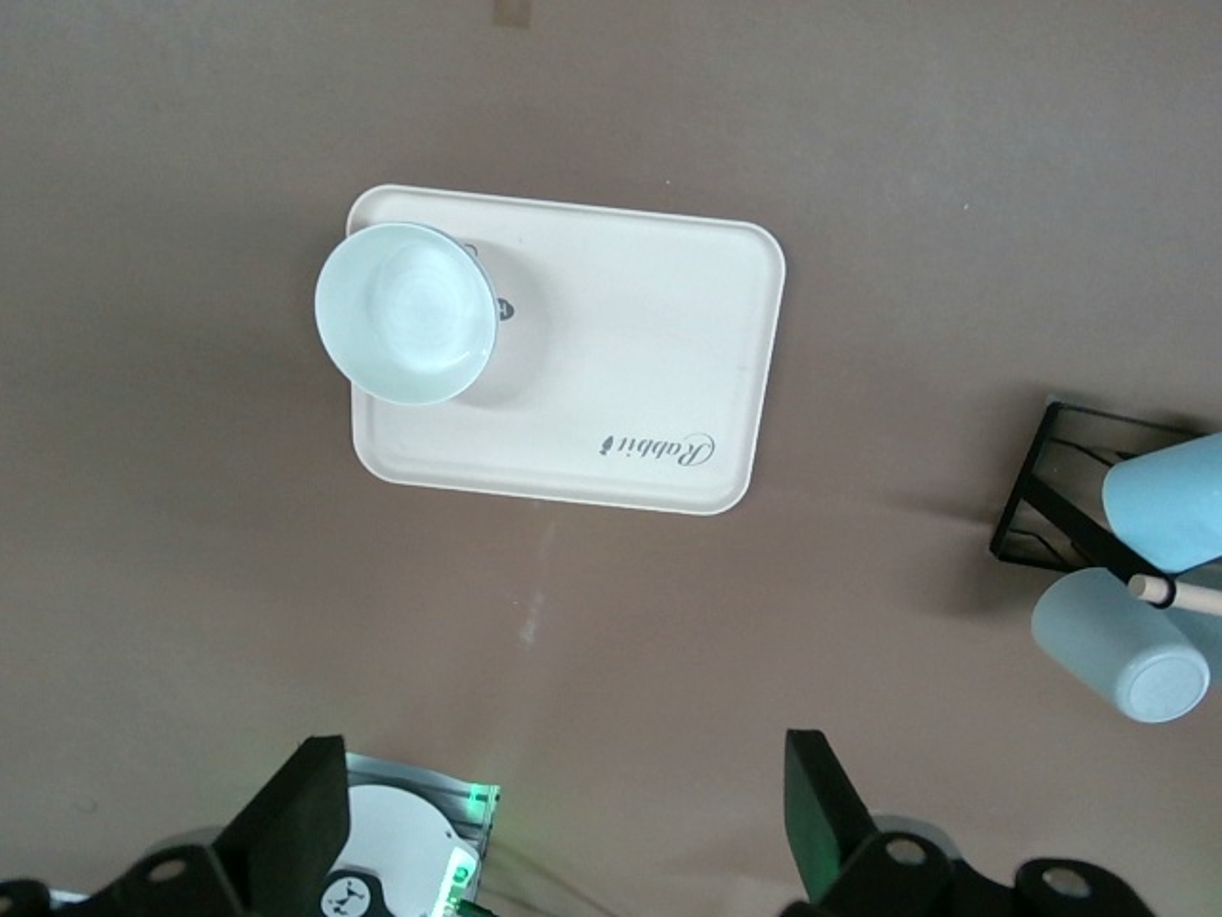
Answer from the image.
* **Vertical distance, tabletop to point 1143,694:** 6.2 in
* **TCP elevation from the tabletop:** 16.1 in
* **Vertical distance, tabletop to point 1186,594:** 6.4 in
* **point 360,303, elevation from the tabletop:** 1.1 in
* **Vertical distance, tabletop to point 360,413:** 0.0 in
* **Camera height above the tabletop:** 21.3 in
